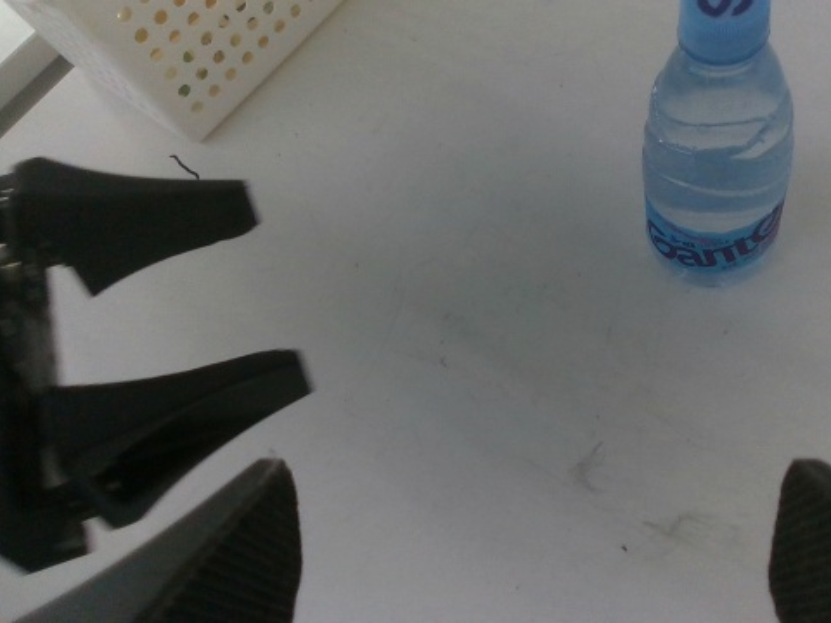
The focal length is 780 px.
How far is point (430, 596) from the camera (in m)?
0.368
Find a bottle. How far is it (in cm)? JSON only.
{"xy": [719, 130], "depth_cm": 30.0}
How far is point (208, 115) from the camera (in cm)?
50.4
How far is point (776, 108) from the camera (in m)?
0.296
